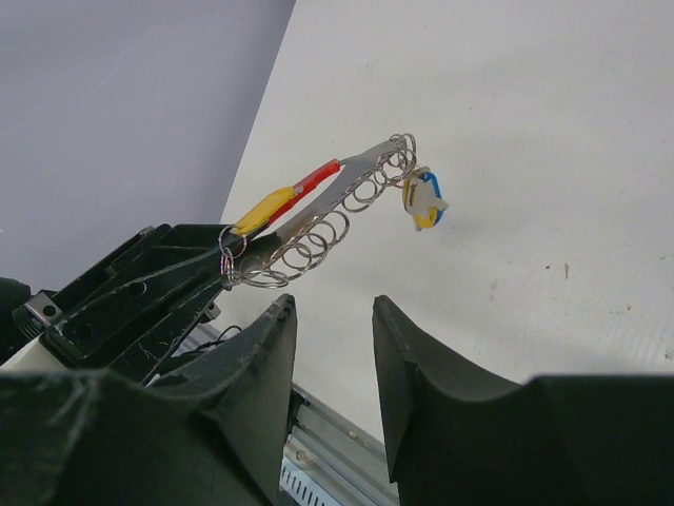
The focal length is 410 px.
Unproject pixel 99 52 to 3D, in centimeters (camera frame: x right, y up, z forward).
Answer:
(-38.2, 32.5, 64.7)

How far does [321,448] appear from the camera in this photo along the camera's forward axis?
1.663 ft

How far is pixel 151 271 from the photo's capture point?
0.827ft

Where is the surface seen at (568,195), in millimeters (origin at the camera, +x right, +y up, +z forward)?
(219, 58, 388)

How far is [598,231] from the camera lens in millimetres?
364

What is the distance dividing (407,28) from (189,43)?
0.406m

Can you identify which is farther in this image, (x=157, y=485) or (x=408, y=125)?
(x=408, y=125)

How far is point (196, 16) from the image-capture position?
738 millimetres

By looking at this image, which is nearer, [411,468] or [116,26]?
[411,468]

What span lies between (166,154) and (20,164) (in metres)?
0.223

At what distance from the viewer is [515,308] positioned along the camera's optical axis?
0.395m

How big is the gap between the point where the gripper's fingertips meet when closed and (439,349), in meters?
0.060

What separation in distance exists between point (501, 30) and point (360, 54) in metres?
0.229

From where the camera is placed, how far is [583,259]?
0.366 metres

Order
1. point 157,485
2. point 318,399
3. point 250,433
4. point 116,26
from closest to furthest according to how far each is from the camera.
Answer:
point 157,485 → point 250,433 → point 318,399 → point 116,26

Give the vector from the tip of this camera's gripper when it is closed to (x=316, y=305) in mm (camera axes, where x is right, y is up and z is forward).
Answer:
(-29, -51, 421)

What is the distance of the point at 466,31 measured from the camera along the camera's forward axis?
515mm

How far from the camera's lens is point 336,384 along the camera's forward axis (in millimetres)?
513

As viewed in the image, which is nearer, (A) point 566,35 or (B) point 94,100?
(A) point 566,35

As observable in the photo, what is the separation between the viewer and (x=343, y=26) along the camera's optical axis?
685mm

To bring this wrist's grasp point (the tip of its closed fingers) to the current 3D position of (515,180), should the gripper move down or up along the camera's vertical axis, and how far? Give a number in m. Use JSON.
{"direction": "up", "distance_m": 0.096}

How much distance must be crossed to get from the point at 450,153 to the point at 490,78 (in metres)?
0.097

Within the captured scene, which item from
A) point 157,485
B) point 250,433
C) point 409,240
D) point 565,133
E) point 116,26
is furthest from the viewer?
point 116,26

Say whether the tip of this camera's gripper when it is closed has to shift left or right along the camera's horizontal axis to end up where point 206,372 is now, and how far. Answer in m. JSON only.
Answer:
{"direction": "left", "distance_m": 0.024}

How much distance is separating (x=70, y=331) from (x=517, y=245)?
37.8cm

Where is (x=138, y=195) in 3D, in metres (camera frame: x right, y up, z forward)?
(-0.362, 0.109, 0.738)

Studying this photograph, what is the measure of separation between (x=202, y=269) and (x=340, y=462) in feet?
1.164
